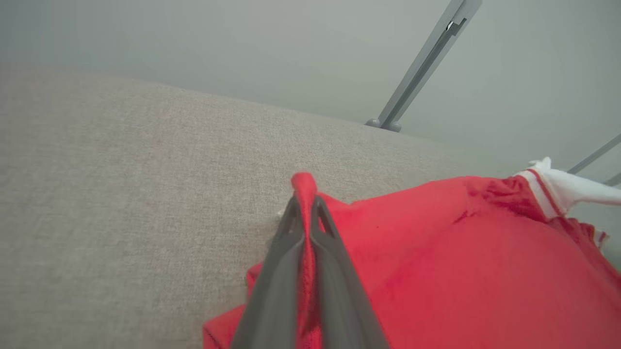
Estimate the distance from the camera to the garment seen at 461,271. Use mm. 161
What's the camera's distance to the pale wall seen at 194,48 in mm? 414
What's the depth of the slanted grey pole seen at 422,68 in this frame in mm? 562
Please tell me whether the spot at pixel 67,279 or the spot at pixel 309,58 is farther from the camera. spot at pixel 309,58
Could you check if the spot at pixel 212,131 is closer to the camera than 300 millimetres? yes
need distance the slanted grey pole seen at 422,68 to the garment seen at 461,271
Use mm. 549
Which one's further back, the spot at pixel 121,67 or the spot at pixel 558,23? spot at pixel 558,23
